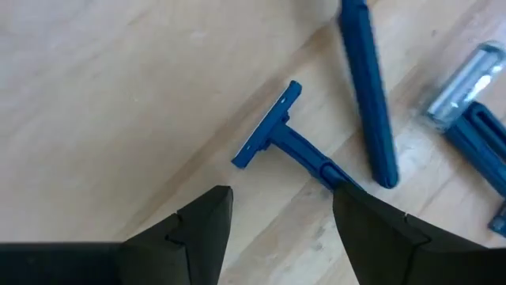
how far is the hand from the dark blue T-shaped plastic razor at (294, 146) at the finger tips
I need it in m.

About 0.030 m

